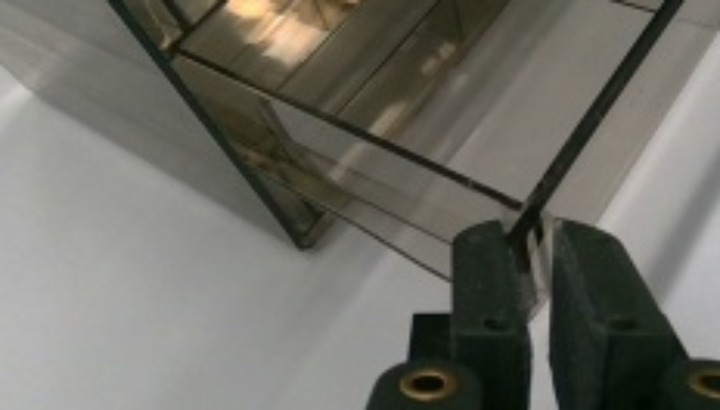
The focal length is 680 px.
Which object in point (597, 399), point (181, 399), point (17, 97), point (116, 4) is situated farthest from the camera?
point (17, 97)

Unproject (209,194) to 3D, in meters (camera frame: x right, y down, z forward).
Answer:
(-0.042, -0.003, 0.201)

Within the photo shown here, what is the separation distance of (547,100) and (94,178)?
143mm

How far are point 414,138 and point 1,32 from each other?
4.52 inches

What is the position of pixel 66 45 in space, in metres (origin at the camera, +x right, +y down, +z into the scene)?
(-0.064, -0.035, 0.163)

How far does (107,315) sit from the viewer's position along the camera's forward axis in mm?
197

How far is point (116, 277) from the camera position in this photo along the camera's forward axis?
0.666ft

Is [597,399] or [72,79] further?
[72,79]

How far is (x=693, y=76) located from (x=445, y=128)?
0.241ft

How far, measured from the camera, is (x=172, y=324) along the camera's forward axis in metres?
0.189

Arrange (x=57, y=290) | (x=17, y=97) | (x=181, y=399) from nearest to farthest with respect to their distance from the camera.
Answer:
(x=181, y=399) < (x=57, y=290) < (x=17, y=97)

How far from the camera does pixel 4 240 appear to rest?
22.3cm

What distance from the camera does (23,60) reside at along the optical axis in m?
0.213

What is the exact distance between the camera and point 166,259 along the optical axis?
202mm

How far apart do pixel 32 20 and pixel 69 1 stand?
1.87 inches

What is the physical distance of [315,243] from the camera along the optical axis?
0.189 m

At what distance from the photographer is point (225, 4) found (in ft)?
0.447

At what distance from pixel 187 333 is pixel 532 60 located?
12.6cm

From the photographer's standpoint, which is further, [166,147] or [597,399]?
[166,147]

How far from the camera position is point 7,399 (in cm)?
19.1

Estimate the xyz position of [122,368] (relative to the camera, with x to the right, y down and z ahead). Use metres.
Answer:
(-0.062, 0.043, 0.186)

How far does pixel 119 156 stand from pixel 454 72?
0.110 meters
